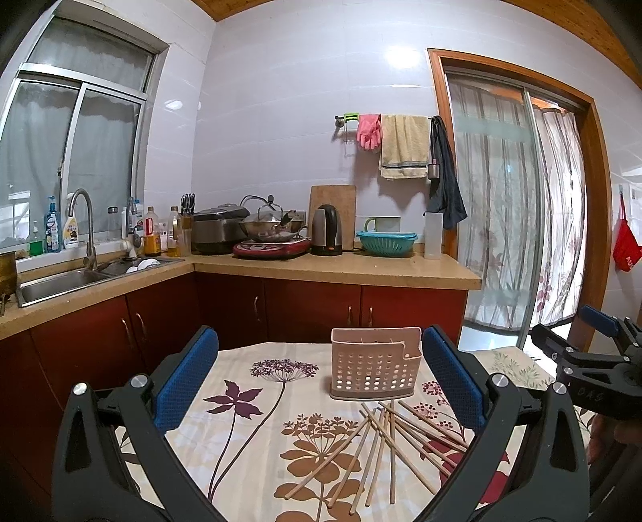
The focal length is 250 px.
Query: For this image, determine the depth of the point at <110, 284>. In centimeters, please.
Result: 58.6 cm.
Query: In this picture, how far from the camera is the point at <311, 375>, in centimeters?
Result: 55.0 cm.
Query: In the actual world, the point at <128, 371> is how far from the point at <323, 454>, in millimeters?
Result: 733 mm.
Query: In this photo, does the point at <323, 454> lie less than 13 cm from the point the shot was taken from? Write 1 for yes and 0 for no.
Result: 0
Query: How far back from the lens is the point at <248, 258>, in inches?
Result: 41.2 in.
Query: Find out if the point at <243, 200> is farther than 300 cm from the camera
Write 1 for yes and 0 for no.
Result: 0
